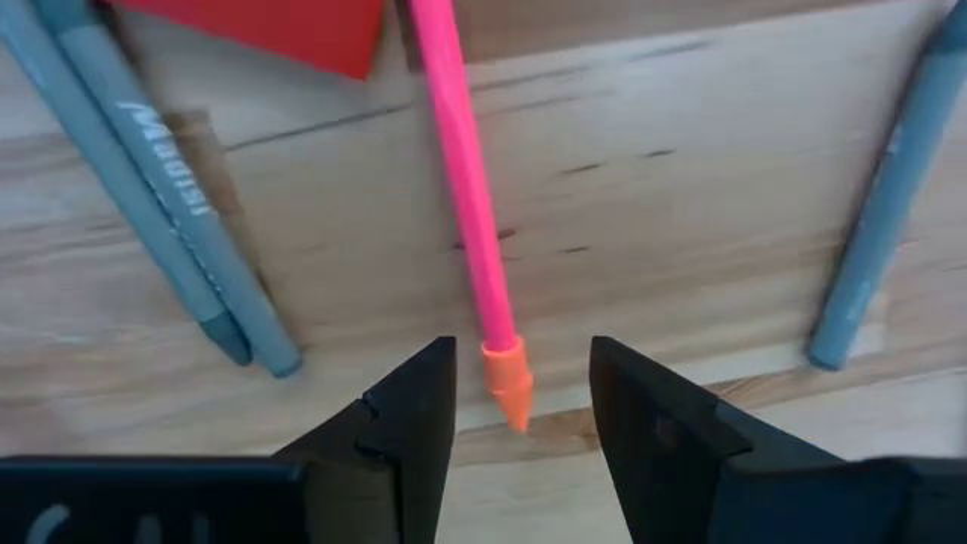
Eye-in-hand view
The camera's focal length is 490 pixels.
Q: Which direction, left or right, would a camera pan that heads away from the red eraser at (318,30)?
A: right
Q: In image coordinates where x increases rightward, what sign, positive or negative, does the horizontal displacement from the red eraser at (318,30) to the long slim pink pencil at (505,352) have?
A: positive
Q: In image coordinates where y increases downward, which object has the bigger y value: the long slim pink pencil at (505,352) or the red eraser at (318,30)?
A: the long slim pink pencil
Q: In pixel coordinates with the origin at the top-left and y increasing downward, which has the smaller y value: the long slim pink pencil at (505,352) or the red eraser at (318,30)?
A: the red eraser
